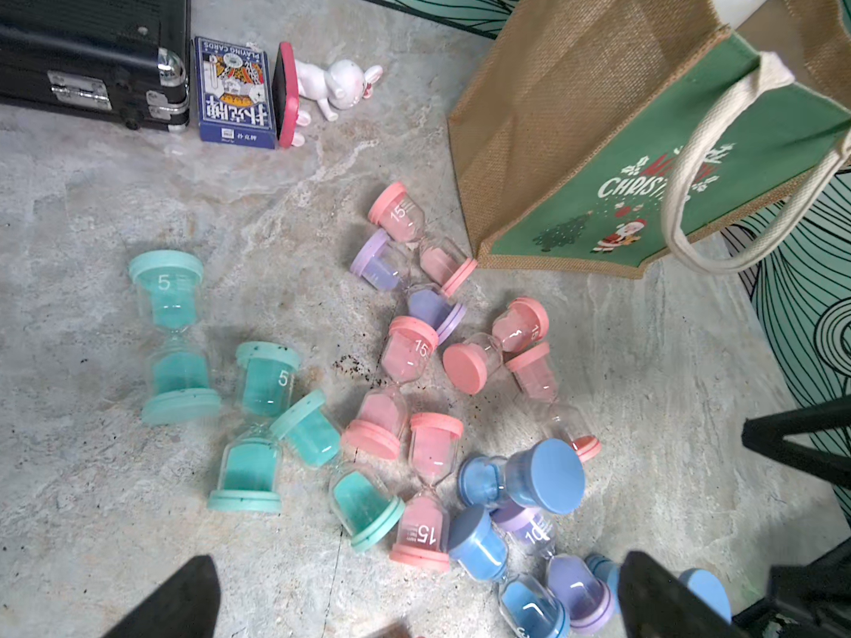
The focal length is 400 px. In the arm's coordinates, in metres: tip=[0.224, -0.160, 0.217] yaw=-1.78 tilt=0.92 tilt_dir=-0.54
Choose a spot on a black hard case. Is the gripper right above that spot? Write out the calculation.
Black hard case: at (73, 44)
Spot straight below the gripper: (295, 532)
Gap right in the image: about -0.177 m
Gap up in the image: about 0.276 m
Image right, in the arm's axes = (cos(yaw), sin(yaw)) = (cos(-1.78), sin(-1.78)) = (-0.208, -0.978)
Image up, in the arm's axes = (-sin(yaw), cos(yaw)) = (0.978, -0.208)
Move = gap right * image right + gap up * image up = -0.177 * (-0.208, -0.978) + 0.276 * (0.978, -0.208) = (0.307, 0.116) m
New position = tip + move = (0.224, -0.160) + (0.307, 0.116) = (0.531, -0.044) m
Distance to move = sqrt(0.307^2 + 0.116^2) = 0.328 m
Lined up (within 0.02 m)? 0.328 >= 0.02, so no
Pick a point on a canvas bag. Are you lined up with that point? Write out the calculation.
Canvas bag: at (630, 129)
Spot straight below the gripper: (295, 532)
Gap right in the image: about 0.169 m
Gap up in the image: about 0.234 m
Image right, in the arm's axes = (cos(yaw), sin(yaw)) = (cos(-1.78), sin(-1.78)) = (-0.208, -0.978)
Image up, in the arm's axes = (-sin(yaw), cos(yaw)) = (0.978, -0.208)
Move = gap right * image right + gap up * image up = 0.169 * (-0.208, -0.978) + 0.234 * (0.978, -0.208) = (0.194, -0.214) m
New position = tip + move = (0.224, -0.160) + (0.194, -0.214) = (0.418, -0.374) m
Distance to move = sqrt(0.194^2 + (-0.214)^2) = 0.289 m
Lined up (within 0.02 m)? 0.289 >= 0.02, so no
